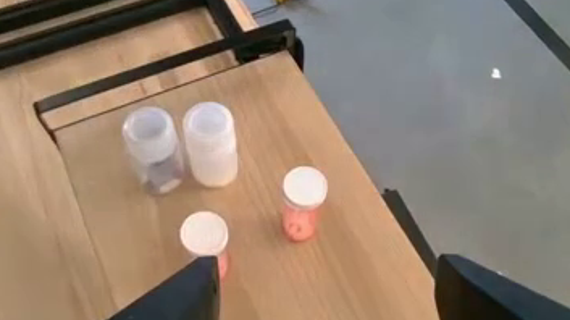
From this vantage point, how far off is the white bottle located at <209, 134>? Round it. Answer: Maybe 0.34 meters.
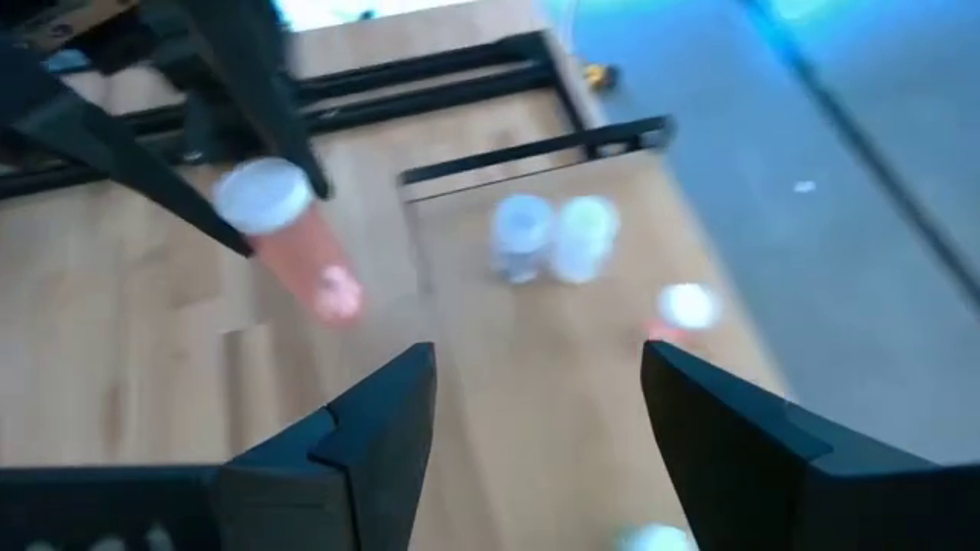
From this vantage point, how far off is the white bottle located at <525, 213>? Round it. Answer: Maybe 0.29 meters.
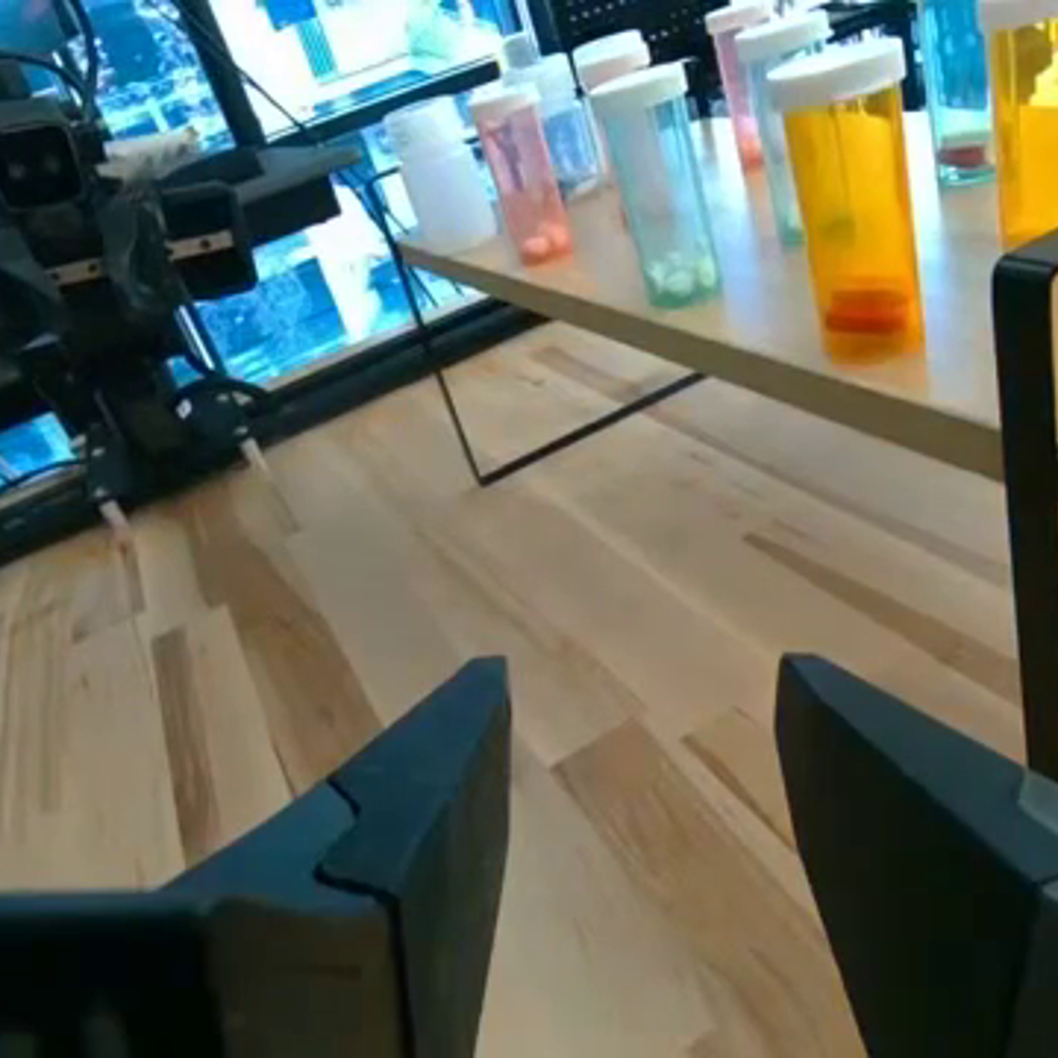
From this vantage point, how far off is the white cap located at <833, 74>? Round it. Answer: Maybe 0.18 meters.
